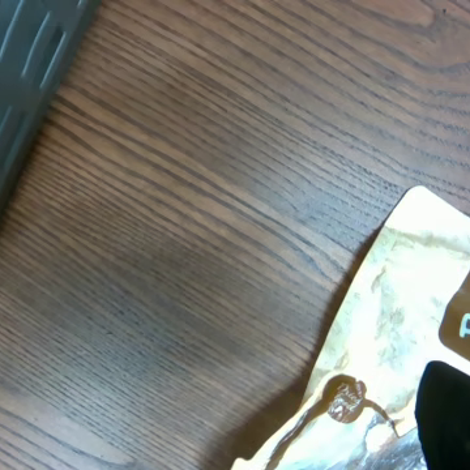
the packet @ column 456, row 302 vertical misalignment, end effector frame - down: 0.044 m
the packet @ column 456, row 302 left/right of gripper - right
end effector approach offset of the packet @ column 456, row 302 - 0.096 m
